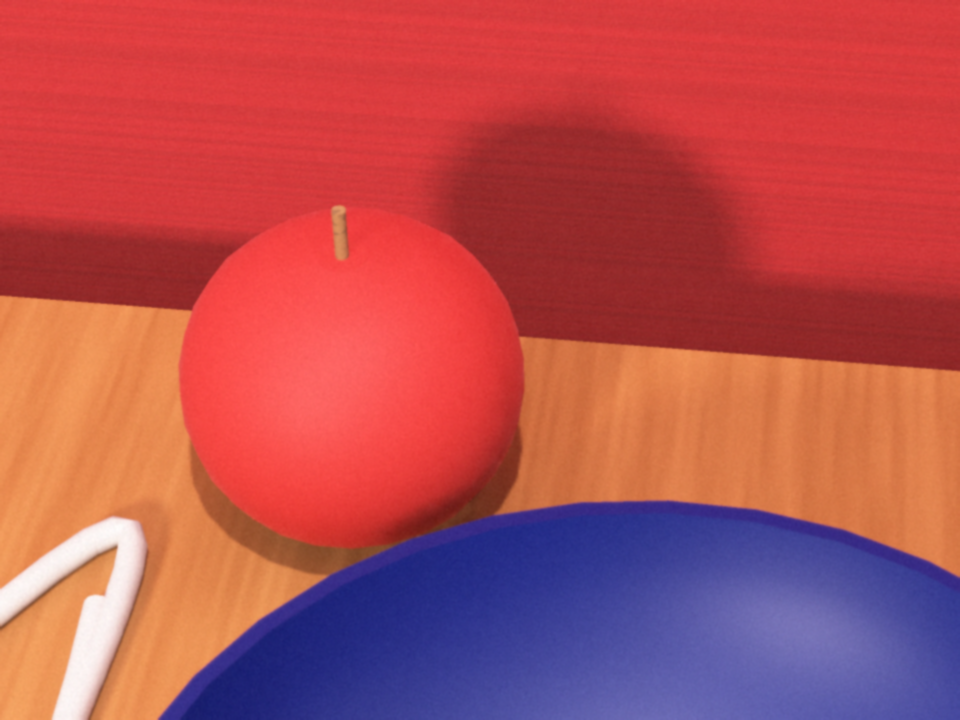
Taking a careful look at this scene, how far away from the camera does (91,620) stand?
0.417 metres

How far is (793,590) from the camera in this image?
387mm

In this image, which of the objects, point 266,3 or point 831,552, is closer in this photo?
point 831,552

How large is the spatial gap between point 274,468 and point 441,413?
3.0cm

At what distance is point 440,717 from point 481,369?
62 mm

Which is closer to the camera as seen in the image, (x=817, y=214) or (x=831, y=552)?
(x=831, y=552)

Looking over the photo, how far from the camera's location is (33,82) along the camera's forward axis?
1.719 feet

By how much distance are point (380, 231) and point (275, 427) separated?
4.1 centimetres

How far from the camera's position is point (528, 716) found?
15.31 inches

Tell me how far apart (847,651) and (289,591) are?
0.344 ft

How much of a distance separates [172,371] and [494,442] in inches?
3.46

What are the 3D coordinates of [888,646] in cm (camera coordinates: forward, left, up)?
(38.2, -6.6, -4.7)

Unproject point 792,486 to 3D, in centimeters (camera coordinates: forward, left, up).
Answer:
(44.5, -5.9, -2.4)

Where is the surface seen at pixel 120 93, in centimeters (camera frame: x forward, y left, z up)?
(52.3, 8.0, 5.9)

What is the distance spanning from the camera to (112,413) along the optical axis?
1.525 feet

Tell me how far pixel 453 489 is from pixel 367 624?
0.039 metres

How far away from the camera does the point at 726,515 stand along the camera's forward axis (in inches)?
15.22

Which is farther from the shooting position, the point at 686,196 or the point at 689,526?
the point at 686,196

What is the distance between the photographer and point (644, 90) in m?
0.502

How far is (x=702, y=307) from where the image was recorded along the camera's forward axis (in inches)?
21.28

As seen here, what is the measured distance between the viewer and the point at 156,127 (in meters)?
0.528
